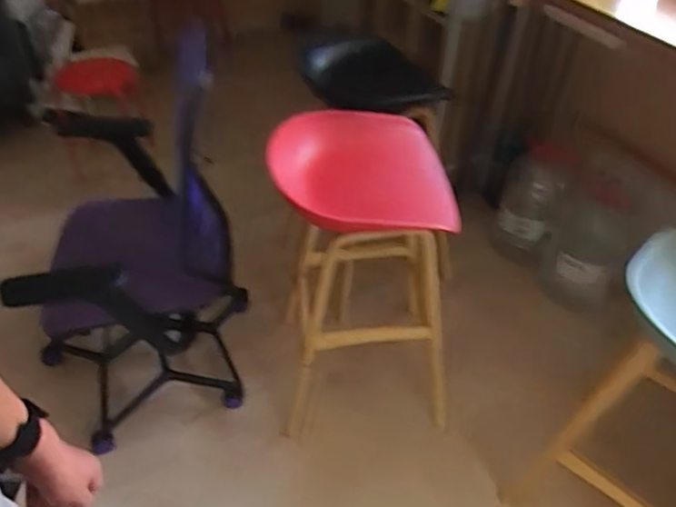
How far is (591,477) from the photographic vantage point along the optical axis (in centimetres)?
137.0

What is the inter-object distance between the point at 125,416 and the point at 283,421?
0.471 m

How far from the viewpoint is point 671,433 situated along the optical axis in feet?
4.947

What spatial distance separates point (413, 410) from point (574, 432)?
54.3 cm

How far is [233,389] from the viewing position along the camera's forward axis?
1.794 meters

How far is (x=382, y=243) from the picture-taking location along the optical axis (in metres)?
1.790

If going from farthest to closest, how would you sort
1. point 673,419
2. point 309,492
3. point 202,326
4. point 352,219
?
point 202,326 → point 309,492 → point 673,419 → point 352,219

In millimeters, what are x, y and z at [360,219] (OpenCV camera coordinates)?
(47, -72, 1229)

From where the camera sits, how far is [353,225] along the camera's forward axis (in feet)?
4.066

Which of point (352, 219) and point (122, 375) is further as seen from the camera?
point (122, 375)

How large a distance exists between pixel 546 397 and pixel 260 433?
2.853 ft

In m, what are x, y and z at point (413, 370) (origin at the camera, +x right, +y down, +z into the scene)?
(0.237, 0.365, 1.809)

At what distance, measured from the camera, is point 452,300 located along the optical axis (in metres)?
2.034

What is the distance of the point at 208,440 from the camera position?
5.850 ft

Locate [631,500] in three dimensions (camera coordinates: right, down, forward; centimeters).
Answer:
(67.1, 56.3, 132.1)

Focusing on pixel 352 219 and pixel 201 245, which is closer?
pixel 352 219

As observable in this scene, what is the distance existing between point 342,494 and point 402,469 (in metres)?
0.188

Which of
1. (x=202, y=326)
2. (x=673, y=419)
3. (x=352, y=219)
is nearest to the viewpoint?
(x=352, y=219)

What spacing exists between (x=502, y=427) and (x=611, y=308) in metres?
0.642

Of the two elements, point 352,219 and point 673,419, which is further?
point 673,419

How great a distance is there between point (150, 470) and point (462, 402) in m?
0.970

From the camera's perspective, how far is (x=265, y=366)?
218.2cm

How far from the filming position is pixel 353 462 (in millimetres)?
1739
